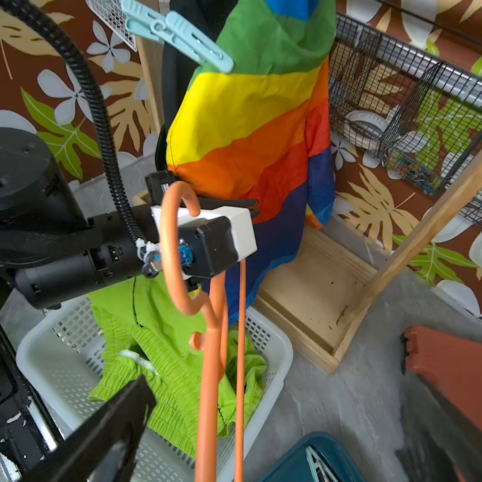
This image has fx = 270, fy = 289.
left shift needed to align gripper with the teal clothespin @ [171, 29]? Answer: yes
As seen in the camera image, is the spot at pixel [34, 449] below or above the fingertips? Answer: below
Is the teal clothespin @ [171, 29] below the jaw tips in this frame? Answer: no
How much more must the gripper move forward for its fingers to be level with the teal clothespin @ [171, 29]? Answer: 21.6 centimetres
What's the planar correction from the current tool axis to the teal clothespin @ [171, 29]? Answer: left 8.8 centimetres and up 13.5 centimetres
